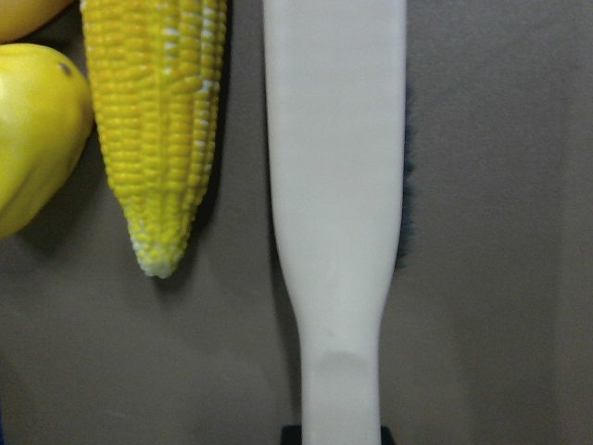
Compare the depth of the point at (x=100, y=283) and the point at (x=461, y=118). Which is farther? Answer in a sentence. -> The point at (x=100, y=283) is deeper.
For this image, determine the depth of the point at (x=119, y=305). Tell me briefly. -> 0.203 metres, roughly.
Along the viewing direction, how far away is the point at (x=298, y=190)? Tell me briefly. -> Depth: 0.115 metres.
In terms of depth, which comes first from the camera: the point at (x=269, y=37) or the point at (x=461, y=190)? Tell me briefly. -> Closer: the point at (x=269, y=37)
